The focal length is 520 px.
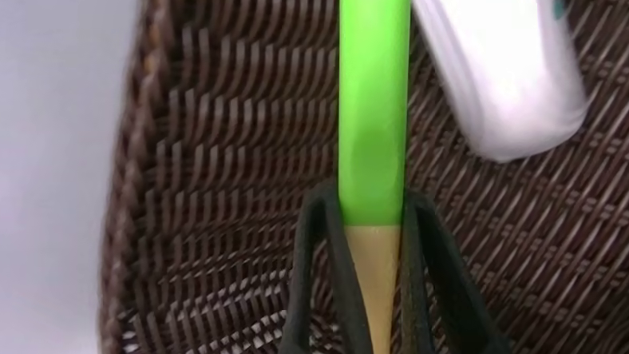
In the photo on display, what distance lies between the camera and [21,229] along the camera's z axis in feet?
0.59

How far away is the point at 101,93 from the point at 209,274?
3.58 inches

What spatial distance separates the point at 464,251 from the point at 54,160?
0.16 m

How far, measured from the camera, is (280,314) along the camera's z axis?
0.26m

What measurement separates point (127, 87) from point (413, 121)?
0.368 feet

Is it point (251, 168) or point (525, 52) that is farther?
point (251, 168)

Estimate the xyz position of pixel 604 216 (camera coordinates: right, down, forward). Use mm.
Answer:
(100, 13, 173)

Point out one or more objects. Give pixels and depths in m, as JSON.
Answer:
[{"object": "white bottle", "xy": [500, 46], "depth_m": 0.142}]

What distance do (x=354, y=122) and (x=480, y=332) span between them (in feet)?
0.16

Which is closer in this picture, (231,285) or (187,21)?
(187,21)

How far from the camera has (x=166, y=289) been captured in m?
0.21

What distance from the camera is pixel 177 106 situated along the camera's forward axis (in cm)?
17.3

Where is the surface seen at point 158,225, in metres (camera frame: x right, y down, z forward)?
(-0.058, 0.019, 0.194)

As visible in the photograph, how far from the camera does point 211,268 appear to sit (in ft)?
0.74

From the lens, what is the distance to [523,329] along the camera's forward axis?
195 mm

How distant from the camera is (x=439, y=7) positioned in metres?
0.14

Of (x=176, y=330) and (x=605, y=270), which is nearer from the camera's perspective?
(x=605, y=270)

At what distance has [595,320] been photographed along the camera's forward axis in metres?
0.18
